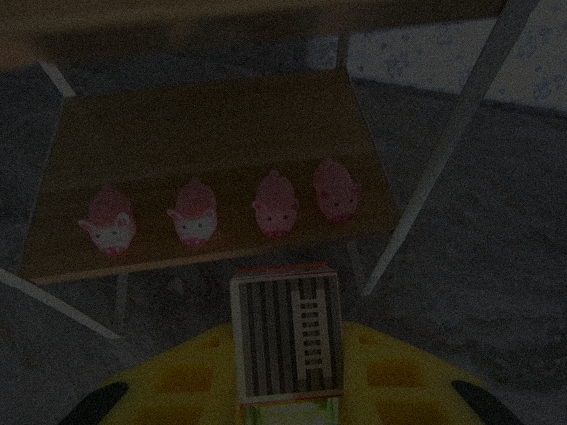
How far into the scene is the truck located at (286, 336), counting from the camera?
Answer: Approx. 0.077 meters
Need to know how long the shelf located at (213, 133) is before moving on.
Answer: Approx. 0.290 meters
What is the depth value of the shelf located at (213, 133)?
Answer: Approx. 0.320 meters
